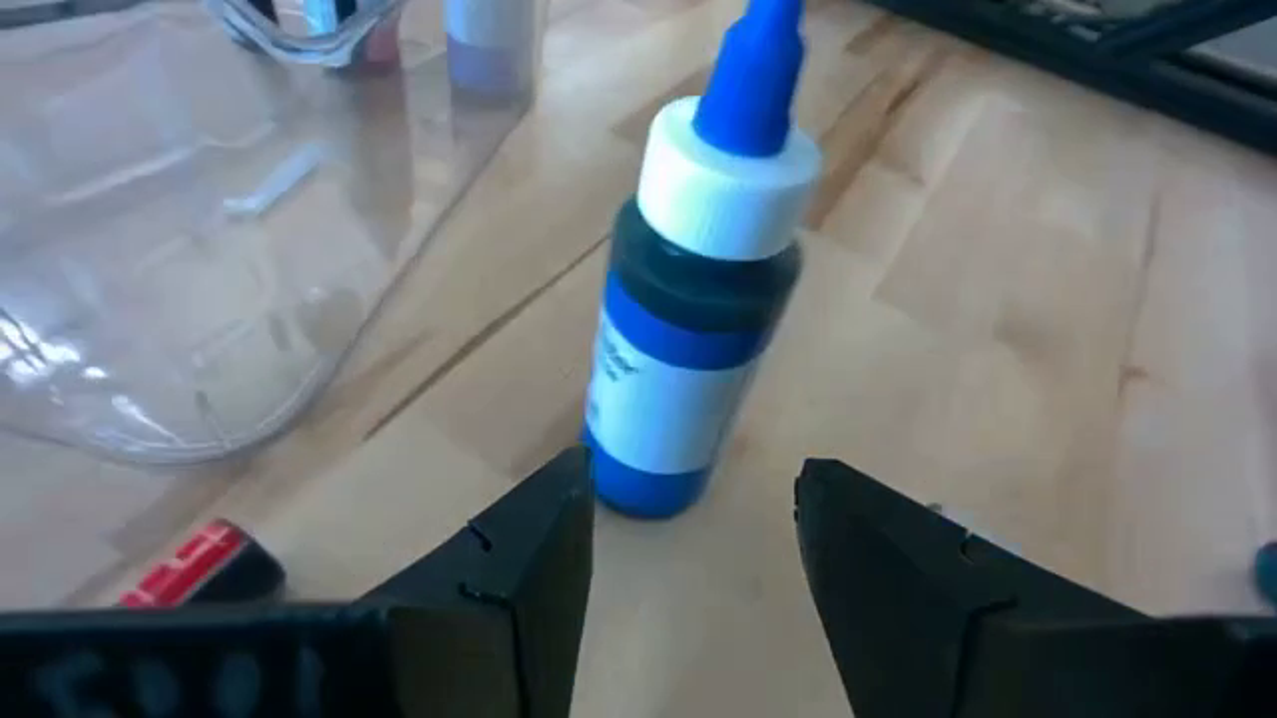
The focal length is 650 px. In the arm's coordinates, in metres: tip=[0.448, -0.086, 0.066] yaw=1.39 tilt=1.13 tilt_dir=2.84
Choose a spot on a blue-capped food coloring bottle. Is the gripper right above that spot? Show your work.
Blue-capped food coloring bottle: pixel (687, 342)
Going straight down, the gripper lands at: (633, 604)
Gap right in the image ≈ -0.006 m, ignoring height (the point only appears right of the landing spot because of the viewpoint)
Gap up in the image ≈ 0.019 m
Image right, in the arm's axes = (cos(yaw), sin(yaw)) = (cos(1.39), sin(1.39)) = (0.180, 0.984)
Image up, in the arm's axes = (-sin(yaw), cos(yaw)) = (-0.984, 0.180)
Move = gap right · image right + gap up · image up = -0.006 · (0.180, 0.984) + 0.019 · (-0.984, 0.180) = (-0.020, -0.002) m
New position = tip + move = (0.448, -0.086) + (-0.020, -0.002) = (0.428, -0.088) m
Length of the move = √((-0.020)² + (-0.002)²) = 0.02010 m
Lined up (within 0.02 m)? 0.02010 ≥ 0.02, so no
